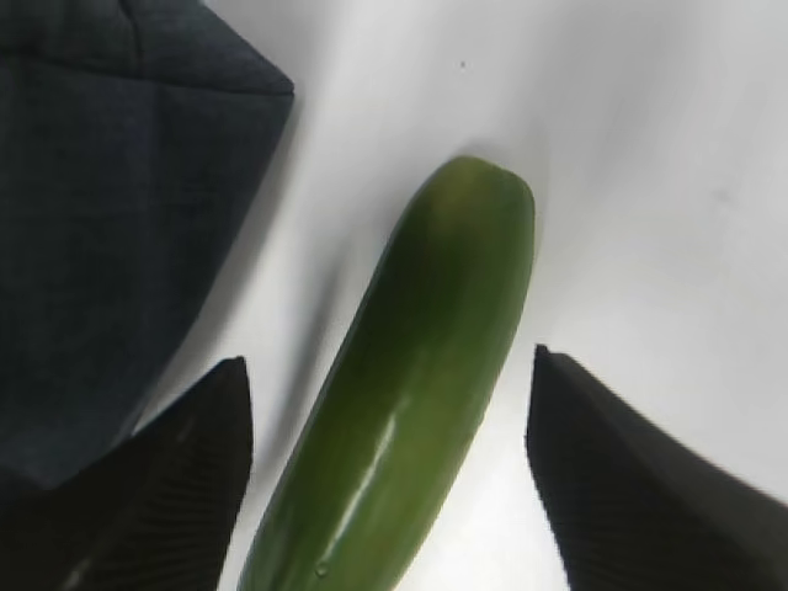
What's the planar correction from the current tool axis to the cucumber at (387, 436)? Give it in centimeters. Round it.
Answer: 0 left and 3 down
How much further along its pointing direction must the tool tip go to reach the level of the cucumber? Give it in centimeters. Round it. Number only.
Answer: 3
